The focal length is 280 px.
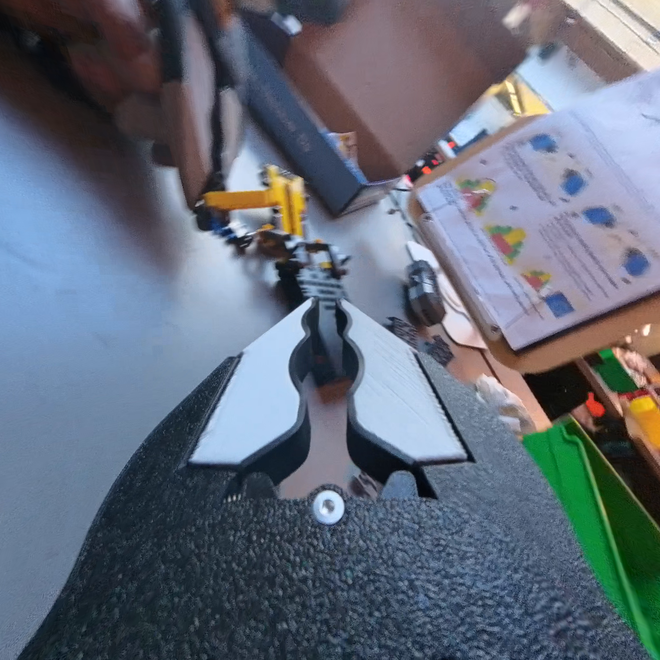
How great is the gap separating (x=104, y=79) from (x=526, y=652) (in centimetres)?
29.0

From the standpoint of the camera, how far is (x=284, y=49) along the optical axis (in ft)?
1.646

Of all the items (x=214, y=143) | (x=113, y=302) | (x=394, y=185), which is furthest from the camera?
(x=394, y=185)

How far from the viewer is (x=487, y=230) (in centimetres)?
40.6

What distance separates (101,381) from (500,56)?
70.9cm

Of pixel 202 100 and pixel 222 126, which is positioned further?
pixel 222 126

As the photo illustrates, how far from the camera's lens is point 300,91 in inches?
20.98

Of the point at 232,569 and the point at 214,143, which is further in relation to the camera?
the point at 214,143

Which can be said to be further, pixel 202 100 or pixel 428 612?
pixel 202 100

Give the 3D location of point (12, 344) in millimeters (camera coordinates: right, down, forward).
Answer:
(-139, 7, 121)

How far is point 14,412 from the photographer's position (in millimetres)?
113

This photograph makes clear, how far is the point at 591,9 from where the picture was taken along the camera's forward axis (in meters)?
4.498

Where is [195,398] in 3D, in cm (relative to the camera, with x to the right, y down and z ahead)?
(-3.9, 2.0, 7.9)

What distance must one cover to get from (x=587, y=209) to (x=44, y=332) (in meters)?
0.564

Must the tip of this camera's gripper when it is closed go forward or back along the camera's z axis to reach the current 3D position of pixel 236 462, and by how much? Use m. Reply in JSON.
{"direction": "back", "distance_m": 0.090}

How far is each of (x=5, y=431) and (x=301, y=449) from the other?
12.6 cm

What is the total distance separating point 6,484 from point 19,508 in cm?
1.0

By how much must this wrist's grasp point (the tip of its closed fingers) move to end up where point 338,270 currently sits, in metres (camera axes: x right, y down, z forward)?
(0.008, -0.044, 0.115)

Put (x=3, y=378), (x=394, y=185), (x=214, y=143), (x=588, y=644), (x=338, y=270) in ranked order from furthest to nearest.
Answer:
(x=394, y=185) → (x=338, y=270) → (x=214, y=143) → (x=3, y=378) → (x=588, y=644)

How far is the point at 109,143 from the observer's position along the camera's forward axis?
0.666 ft

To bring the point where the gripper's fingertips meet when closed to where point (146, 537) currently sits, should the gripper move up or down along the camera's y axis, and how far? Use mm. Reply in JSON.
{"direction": "down", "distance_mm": 52}

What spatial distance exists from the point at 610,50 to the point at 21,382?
25.877 feet

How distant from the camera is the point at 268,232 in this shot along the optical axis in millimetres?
235

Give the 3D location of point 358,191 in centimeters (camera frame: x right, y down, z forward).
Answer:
(3.8, -18.1, 36.2)

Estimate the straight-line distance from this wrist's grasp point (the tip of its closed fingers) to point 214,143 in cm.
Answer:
14.8

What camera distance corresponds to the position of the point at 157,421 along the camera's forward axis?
0.143 metres

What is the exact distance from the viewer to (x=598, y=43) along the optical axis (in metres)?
4.588
